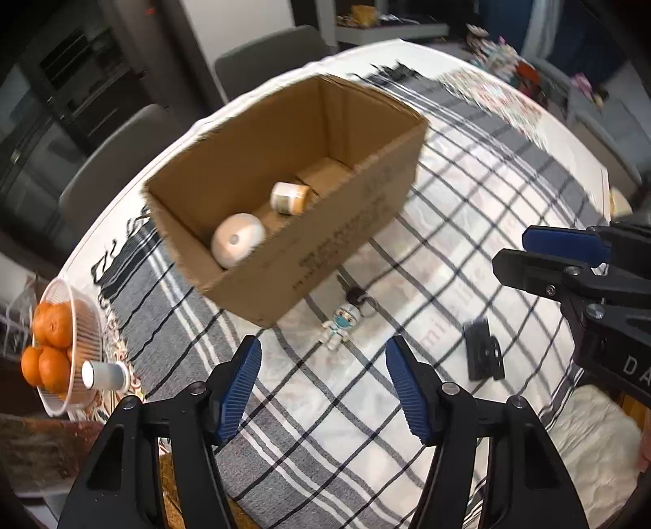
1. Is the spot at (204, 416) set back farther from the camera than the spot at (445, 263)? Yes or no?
no
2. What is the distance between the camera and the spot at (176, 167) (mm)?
191 mm
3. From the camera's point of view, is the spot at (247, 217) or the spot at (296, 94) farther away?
the spot at (247, 217)
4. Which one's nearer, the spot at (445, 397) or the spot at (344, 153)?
the spot at (445, 397)
